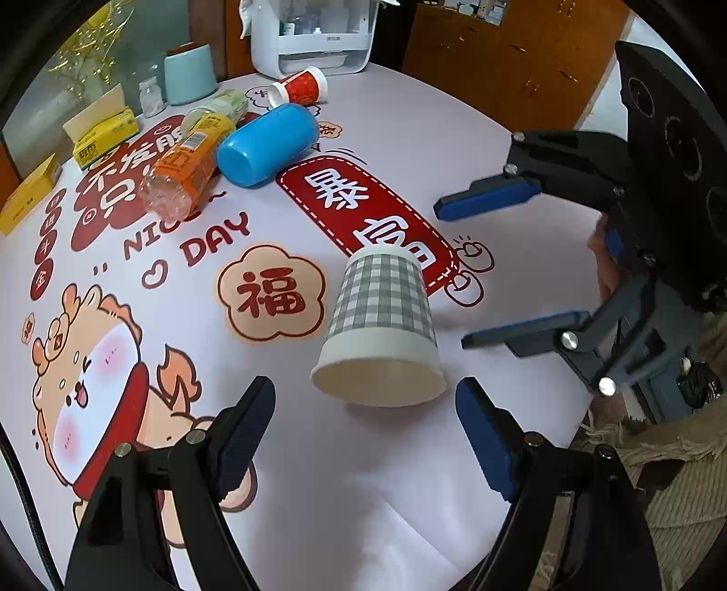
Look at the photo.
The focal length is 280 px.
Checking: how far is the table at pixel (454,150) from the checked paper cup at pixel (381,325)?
0.362 m or so.

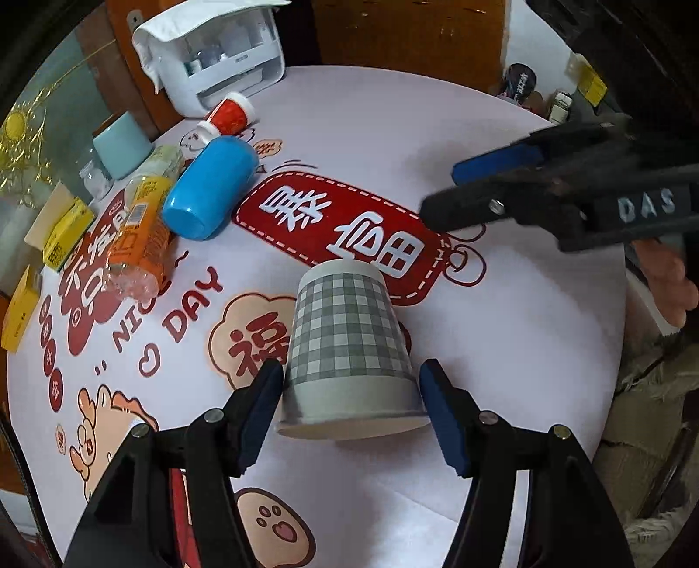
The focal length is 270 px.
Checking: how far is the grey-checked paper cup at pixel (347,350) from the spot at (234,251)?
0.167 m or so.

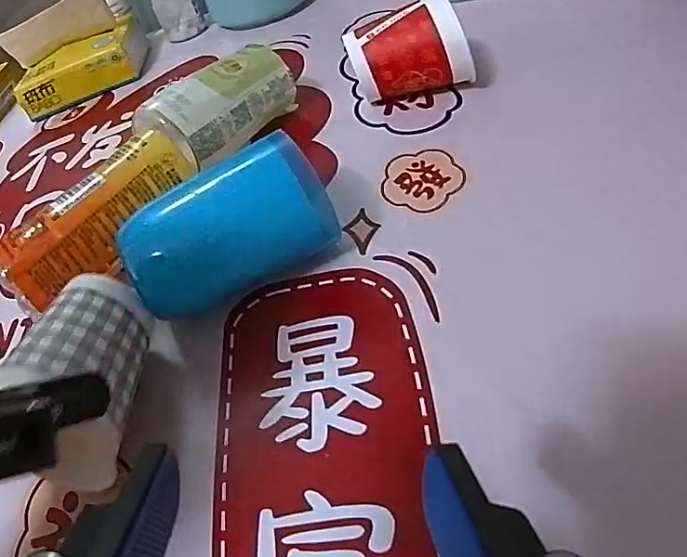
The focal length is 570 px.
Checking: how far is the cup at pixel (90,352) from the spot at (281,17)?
0.455 m or so.

